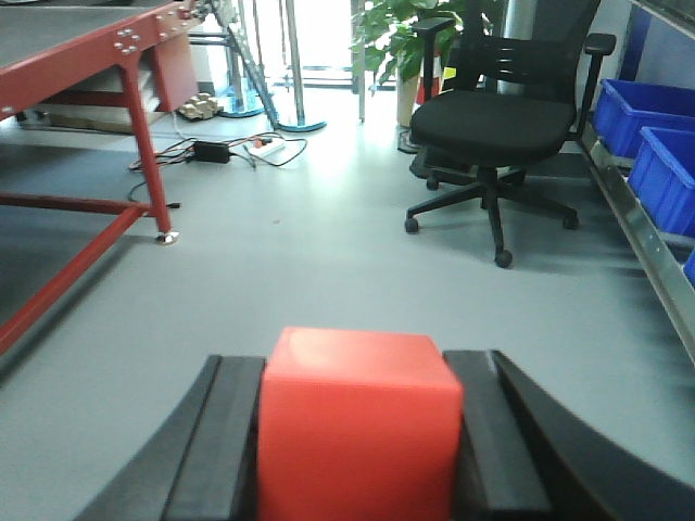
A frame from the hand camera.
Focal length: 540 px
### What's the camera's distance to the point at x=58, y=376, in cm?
Approximately 147.2 cm

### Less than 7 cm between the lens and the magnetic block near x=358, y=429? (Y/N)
N

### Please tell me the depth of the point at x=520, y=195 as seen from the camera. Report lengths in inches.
Approximately 78.6 in

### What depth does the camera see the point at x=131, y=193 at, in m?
Approximately 2.354 m

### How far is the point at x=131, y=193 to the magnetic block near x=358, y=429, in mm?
Approximately 2464 mm

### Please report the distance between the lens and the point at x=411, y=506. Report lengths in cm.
Approximately 9.0 cm

